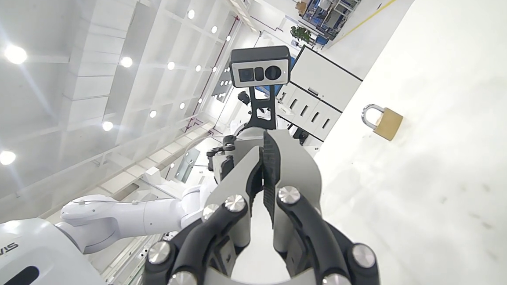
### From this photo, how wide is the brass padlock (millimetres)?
39 mm

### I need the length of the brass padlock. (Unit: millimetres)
63 mm

